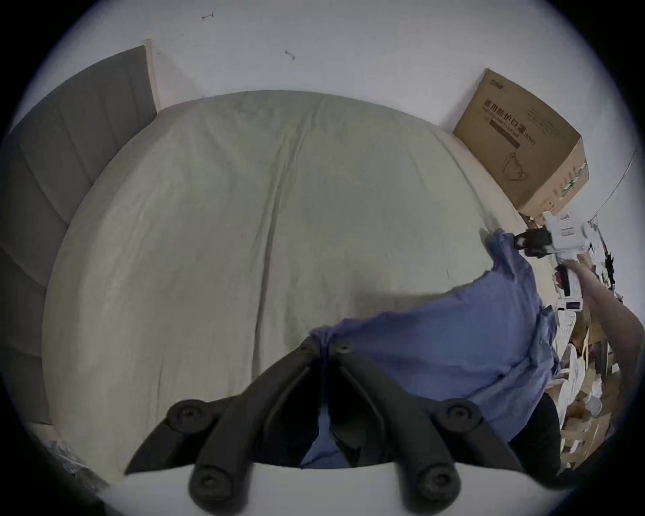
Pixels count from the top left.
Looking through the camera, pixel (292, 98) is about 517 millimeters away.
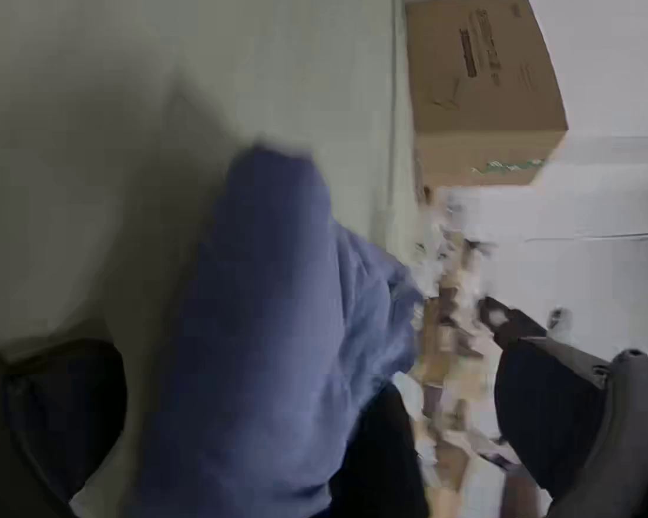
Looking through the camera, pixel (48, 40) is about 54 millimeters away.
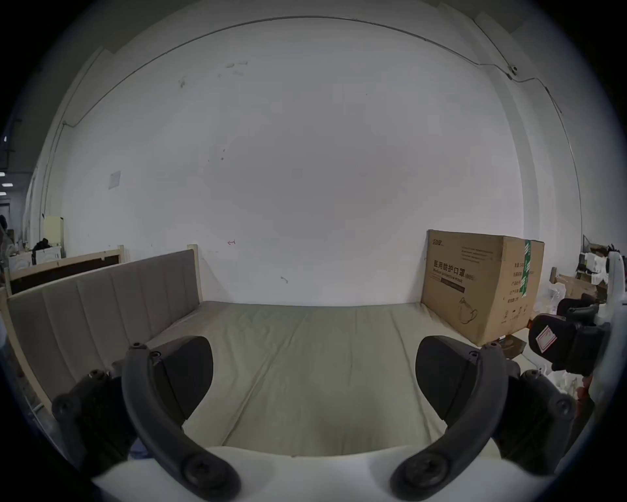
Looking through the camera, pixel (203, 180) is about 1013 millimeters away.
